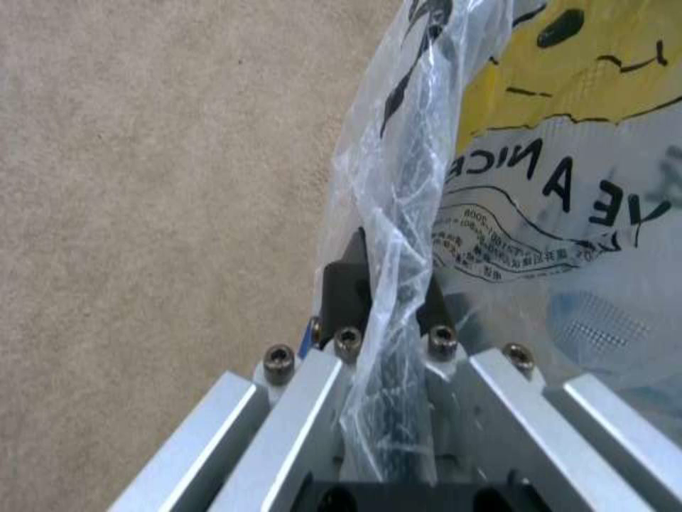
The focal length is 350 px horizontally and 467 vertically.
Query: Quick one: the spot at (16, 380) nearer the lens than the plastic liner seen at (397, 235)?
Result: no
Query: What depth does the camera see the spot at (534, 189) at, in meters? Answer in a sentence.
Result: The spot at (534, 189) has a depth from the camera of 0.21 meters.
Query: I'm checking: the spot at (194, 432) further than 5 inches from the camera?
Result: no
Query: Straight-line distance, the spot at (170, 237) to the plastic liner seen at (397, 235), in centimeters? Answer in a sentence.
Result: The vector from the spot at (170, 237) to the plastic liner seen at (397, 235) has a length of 43 centimeters.
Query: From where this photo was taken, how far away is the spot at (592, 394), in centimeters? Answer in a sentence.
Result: The distance from the camera to the spot at (592, 394) is 8 centimeters.
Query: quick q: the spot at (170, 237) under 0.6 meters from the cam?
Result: yes
